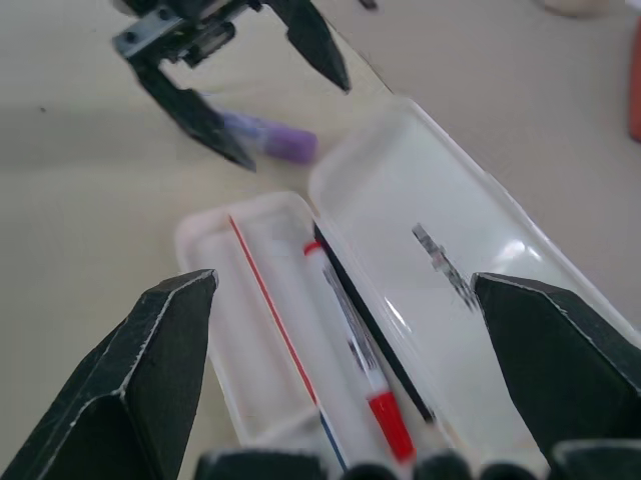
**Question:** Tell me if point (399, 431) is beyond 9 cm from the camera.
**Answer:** Yes

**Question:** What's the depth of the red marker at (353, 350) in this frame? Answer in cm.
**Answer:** 21.5

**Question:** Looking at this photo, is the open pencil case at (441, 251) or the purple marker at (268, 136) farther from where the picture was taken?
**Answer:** purple marker

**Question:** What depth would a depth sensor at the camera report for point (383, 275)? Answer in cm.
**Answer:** 23.3

